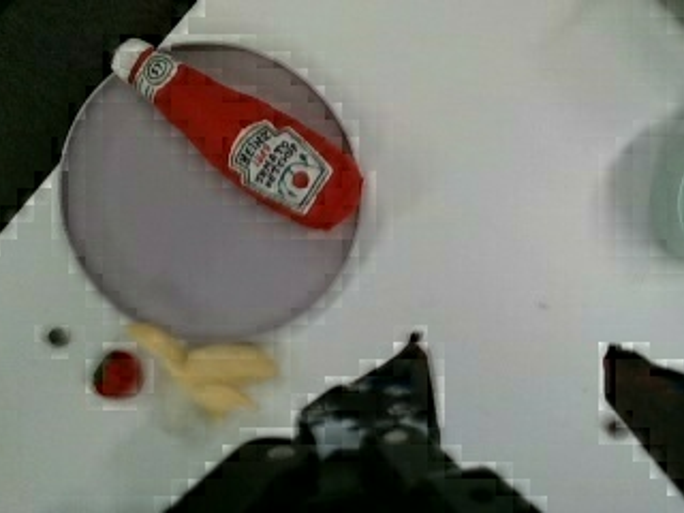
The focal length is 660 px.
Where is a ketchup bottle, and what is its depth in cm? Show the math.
Location: (283, 163)
Endpoints: (214, 164), (255, 99)
Span in the image = sqrt((255 - 214)^2 + (164 - 99)^2) = 77 px
Actual span: about 6.0 cm
Depth = focal length * actual span / span in the image = 660 * 6.0 / 77 = 51.4 cm
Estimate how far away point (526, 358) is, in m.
0.571
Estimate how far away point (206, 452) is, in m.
0.559
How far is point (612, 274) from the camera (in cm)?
57.4
